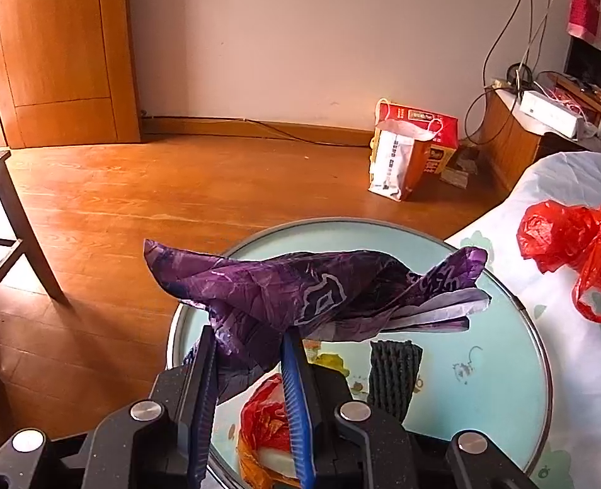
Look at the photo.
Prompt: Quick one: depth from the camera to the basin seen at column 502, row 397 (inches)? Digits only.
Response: 8.9

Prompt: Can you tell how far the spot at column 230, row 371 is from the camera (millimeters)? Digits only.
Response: 108

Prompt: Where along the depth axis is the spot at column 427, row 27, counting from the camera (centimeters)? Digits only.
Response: 141.8

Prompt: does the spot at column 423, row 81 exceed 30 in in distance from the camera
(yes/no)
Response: yes

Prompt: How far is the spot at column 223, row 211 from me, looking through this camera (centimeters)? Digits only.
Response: 131.6

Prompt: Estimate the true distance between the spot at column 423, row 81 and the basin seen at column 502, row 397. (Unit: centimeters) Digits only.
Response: 164.3

